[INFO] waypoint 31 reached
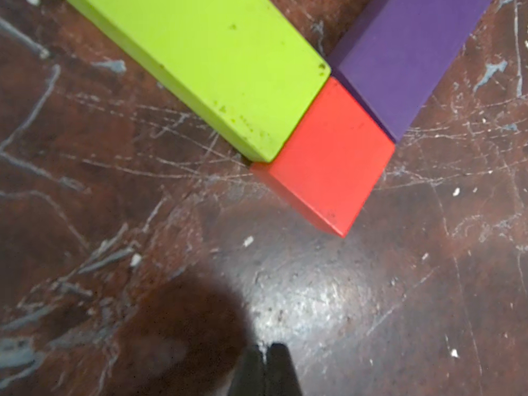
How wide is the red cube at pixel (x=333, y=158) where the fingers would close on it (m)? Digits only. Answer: 0.032
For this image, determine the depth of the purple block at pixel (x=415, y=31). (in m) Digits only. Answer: 0.105
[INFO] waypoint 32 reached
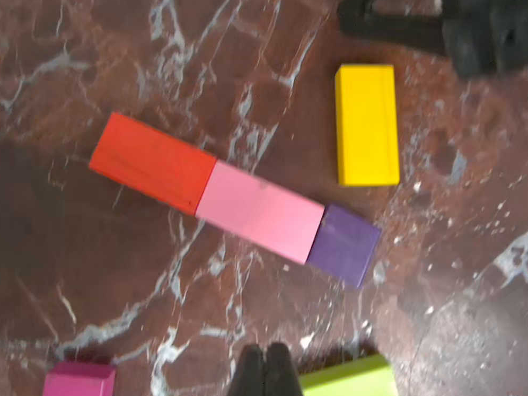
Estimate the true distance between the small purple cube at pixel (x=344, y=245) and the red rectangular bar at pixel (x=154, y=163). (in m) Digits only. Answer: 0.104
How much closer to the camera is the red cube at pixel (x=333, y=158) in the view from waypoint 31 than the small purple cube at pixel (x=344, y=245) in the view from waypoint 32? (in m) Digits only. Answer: 0.084
